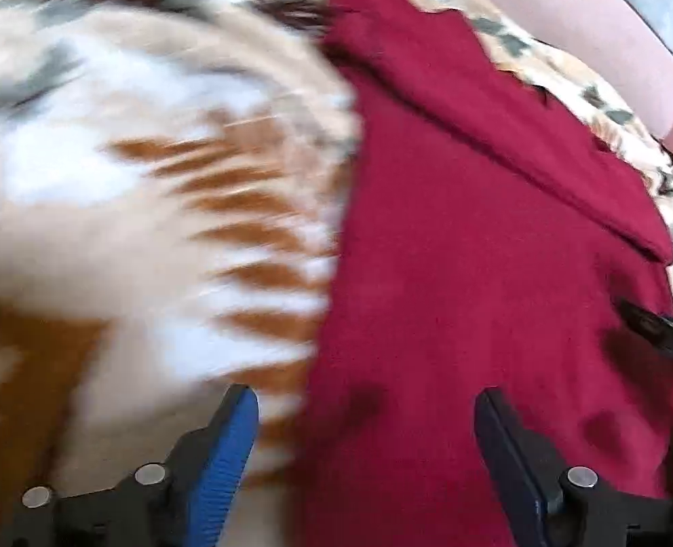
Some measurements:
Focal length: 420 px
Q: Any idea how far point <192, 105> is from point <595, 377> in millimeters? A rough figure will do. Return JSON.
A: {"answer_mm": 261}
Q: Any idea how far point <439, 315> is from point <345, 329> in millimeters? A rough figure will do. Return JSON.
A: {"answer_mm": 44}
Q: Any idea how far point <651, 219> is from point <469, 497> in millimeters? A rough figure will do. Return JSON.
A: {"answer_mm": 380}
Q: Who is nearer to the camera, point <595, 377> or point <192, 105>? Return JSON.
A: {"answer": "point <192, 105>"}
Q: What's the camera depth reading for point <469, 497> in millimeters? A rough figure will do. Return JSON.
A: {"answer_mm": 138}
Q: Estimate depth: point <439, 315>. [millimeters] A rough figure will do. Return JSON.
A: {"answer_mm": 173}
